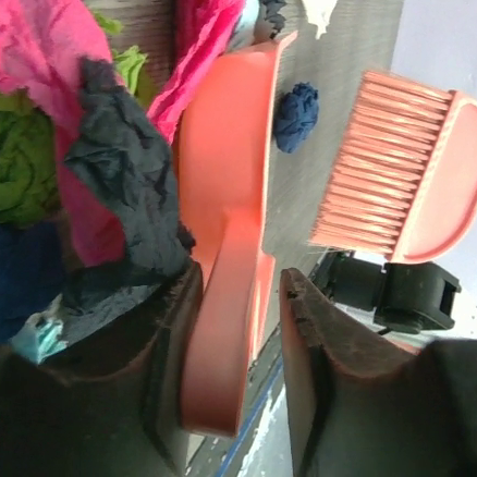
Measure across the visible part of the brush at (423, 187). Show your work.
Physical span ~ 11.6 cm
Edges: (405, 262), (448, 91)
Apparent span = sqrt((448 - 405)**2 + (262 - 91)**2) = 176 px
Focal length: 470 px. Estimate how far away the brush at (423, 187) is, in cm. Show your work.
Distance = focal length * physical span / apparent span = 470 * 11.6 / 176 = 31.0 cm
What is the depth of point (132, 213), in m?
0.088
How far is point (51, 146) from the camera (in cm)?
10.2
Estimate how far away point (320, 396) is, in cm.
7.4
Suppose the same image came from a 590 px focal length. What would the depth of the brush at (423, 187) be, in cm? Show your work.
Distance = focal length * physical span / apparent span = 590 * 11.6 / 176 = 38.9 cm
